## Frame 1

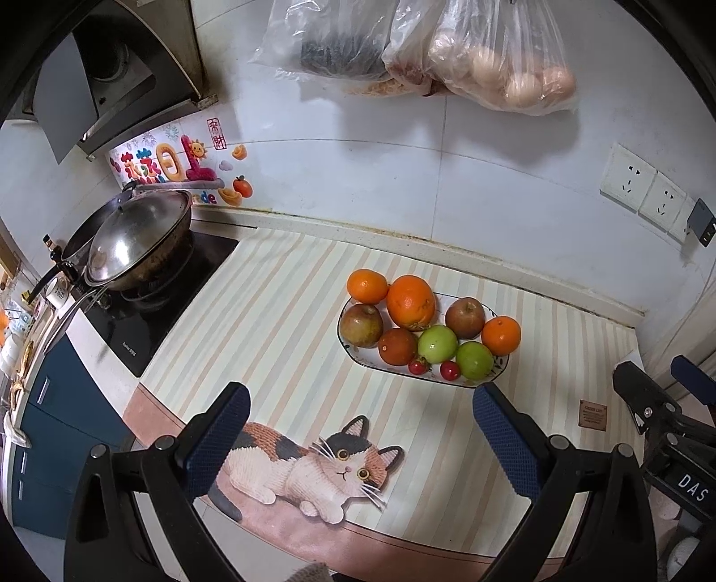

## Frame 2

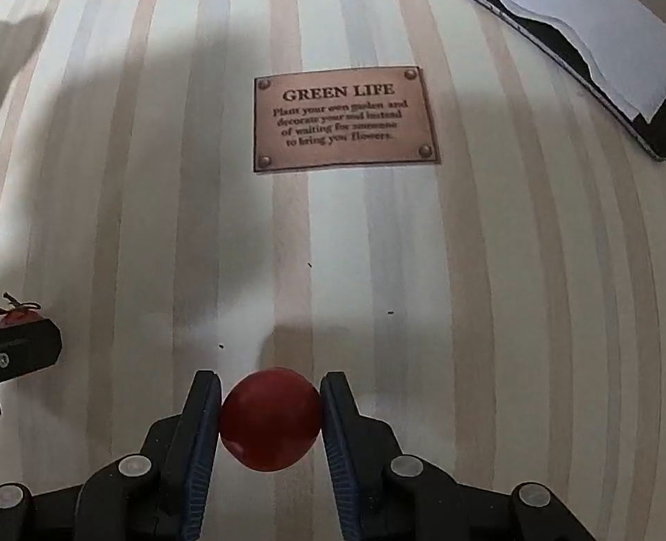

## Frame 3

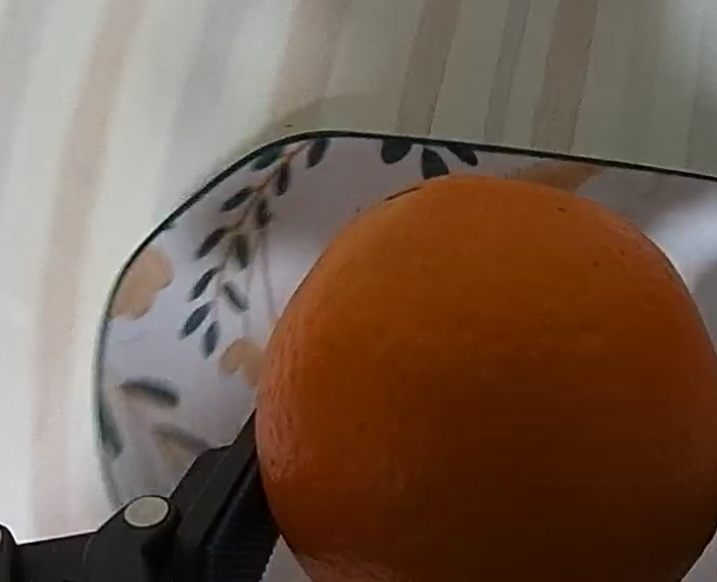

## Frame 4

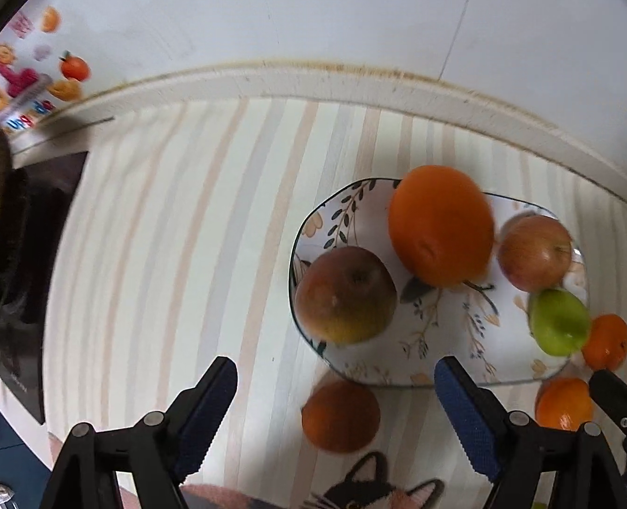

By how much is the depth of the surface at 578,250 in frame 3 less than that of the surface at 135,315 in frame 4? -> 16.8 cm
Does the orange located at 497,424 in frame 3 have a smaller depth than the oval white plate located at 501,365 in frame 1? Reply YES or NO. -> YES
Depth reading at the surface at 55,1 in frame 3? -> 17.2 cm
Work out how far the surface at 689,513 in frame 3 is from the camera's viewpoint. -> 6.8 cm
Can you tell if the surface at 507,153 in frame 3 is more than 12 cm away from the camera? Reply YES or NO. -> YES
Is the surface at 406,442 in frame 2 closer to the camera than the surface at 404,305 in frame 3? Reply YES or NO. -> NO
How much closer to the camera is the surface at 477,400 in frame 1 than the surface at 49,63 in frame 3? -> 6.7 cm
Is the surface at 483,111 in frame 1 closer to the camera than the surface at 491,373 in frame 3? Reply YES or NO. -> NO
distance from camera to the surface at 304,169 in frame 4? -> 26.0 cm
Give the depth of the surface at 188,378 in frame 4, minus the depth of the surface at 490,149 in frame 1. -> -10.3 cm
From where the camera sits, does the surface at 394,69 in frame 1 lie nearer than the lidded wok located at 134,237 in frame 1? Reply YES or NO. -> YES
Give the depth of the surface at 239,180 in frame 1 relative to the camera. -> 56.0 cm
